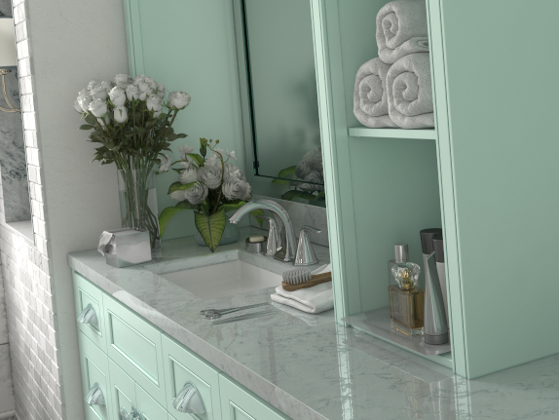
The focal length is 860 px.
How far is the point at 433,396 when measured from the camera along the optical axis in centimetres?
155

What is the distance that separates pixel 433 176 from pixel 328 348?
19.7 inches

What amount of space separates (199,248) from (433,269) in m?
1.52

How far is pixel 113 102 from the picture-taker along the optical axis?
294cm

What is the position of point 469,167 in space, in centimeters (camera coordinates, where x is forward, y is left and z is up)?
(156, -35, 8)

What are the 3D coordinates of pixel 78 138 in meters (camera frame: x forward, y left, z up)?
(3.24, 0.74, 0.27)

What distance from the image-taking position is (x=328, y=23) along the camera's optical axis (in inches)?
75.0

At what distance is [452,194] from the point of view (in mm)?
1563

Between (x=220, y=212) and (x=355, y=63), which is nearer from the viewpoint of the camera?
(x=355, y=63)

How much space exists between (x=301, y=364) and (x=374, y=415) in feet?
1.04

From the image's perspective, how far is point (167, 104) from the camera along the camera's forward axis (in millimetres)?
3117

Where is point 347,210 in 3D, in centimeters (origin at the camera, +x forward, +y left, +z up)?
(197, -15, 0)

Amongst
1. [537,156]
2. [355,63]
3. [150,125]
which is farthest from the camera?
[150,125]

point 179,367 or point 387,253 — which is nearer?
point 387,253

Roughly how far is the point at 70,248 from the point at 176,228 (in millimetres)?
396

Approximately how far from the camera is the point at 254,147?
3410 millimetres

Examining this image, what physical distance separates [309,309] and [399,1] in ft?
2.63

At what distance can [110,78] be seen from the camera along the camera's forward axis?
327 centimetres

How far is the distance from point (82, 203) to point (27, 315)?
2.54 ft

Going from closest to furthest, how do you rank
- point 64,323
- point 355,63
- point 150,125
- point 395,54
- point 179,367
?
point 395,54
point 355,63
point 179,367
point 150,125
point 64,323

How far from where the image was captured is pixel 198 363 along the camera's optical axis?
209 centimetres

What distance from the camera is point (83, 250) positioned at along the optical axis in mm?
3295

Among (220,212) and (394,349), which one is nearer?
(394,349)
